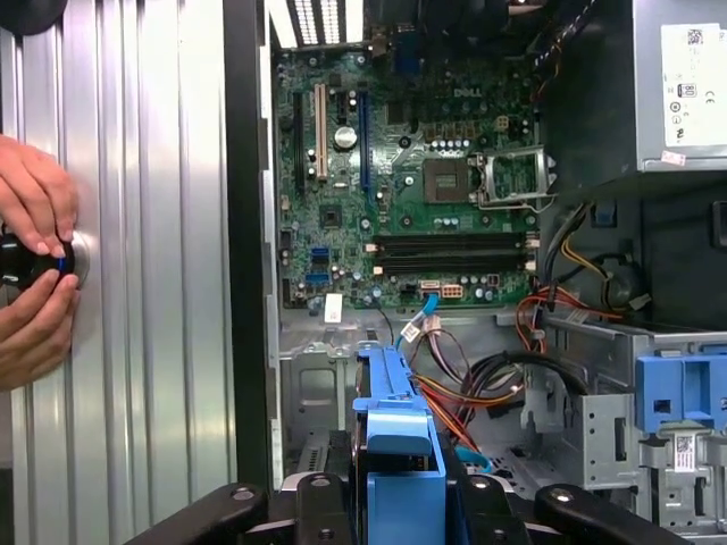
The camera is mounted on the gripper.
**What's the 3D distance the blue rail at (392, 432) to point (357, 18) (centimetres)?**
35.6 cm.

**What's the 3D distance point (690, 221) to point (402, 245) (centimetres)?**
24.0 cm.

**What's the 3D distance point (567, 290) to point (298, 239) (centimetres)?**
26.2 cm.

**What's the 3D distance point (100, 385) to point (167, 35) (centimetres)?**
35.1 cm.

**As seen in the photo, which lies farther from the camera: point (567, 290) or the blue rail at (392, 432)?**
Point (567, 290).

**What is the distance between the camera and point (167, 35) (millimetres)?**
436 mm.

